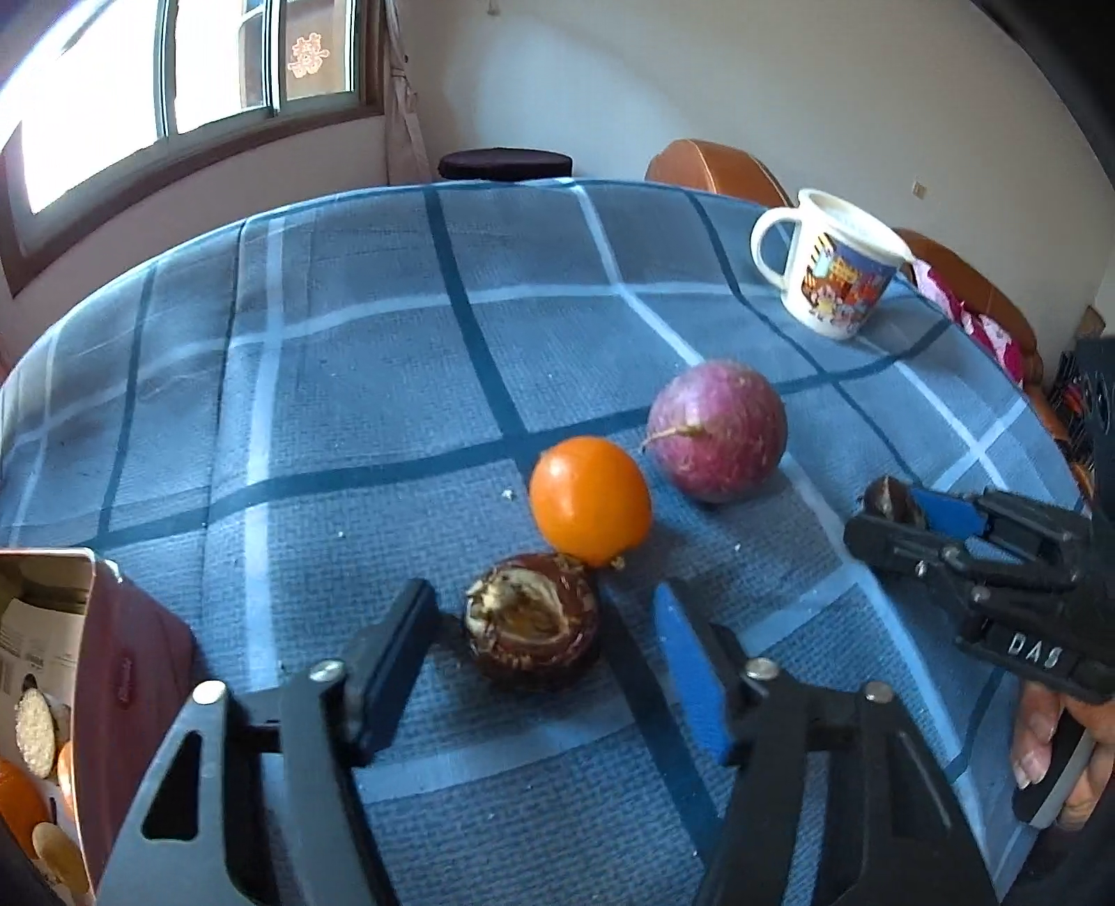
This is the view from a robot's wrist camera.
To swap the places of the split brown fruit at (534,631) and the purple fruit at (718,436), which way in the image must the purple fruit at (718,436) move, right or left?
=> Left
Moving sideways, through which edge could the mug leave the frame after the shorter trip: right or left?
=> Right
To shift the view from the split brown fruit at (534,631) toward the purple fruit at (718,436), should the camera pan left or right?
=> Right
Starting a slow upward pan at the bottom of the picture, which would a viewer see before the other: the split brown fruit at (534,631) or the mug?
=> The split brown fruit
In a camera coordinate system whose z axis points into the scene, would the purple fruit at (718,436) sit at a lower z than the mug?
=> Yes
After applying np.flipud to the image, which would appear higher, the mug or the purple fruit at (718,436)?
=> The purple fruit
